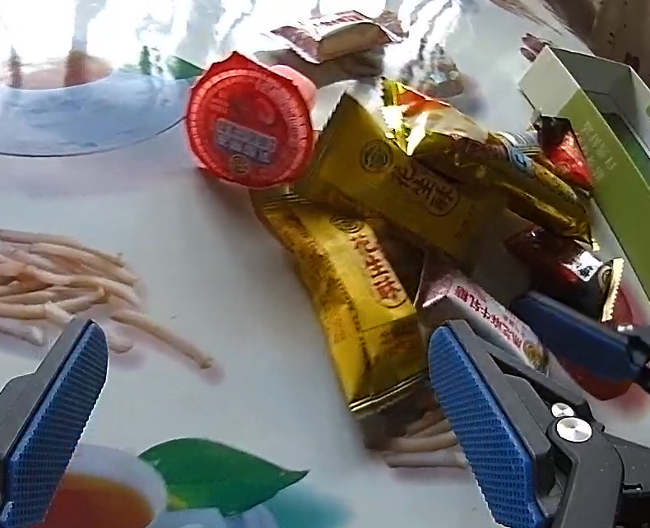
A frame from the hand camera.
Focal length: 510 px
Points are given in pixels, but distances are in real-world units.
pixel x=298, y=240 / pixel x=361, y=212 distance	0.029 m.
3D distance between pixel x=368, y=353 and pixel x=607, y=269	0.128 m.
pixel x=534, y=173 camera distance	0.195 m.
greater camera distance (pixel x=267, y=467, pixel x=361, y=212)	Pixel x=361, y=212.
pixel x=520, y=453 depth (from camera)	0.076 m.
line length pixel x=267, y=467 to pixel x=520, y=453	0.082 m.
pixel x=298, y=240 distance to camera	0.164 m.
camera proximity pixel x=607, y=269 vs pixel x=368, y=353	Pixel x=368, y=353.
